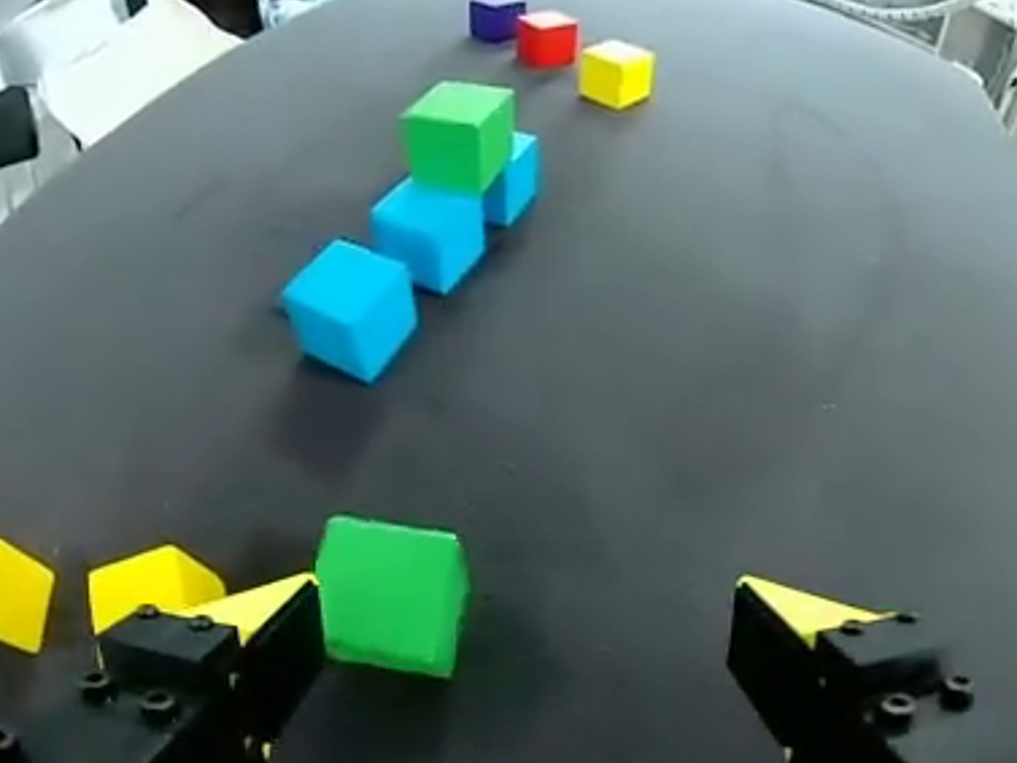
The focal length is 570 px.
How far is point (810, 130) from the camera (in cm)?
30.4
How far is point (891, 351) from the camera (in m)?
0.198
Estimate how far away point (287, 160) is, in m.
0.271
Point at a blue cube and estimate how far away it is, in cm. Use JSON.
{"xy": [346, 300], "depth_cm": 16.7}
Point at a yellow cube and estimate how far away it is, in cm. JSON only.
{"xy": [616, 76], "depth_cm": 28.3}
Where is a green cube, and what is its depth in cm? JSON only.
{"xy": [395, 581], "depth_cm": 11.8}
